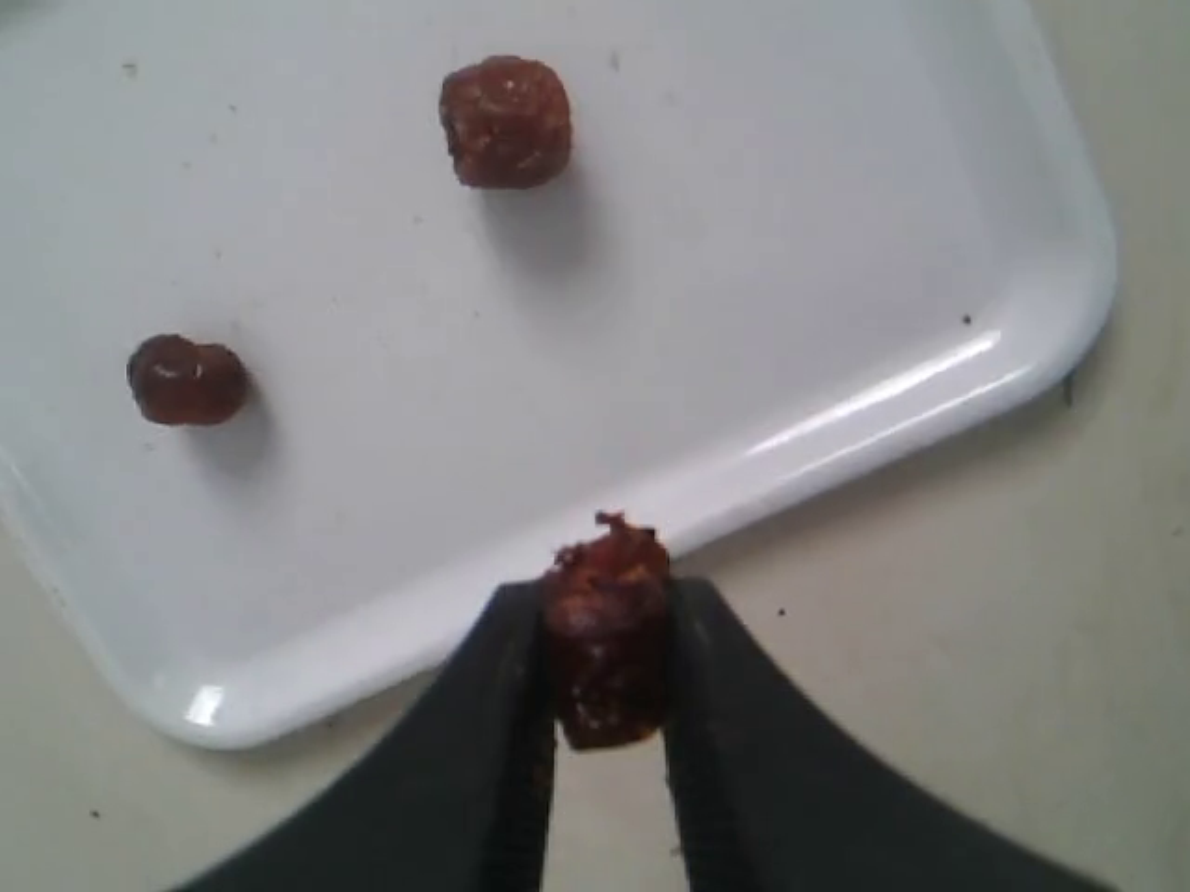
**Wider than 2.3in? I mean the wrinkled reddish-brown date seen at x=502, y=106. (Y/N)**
N

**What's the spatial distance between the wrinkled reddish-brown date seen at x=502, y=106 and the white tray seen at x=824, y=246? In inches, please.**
about 3.0in

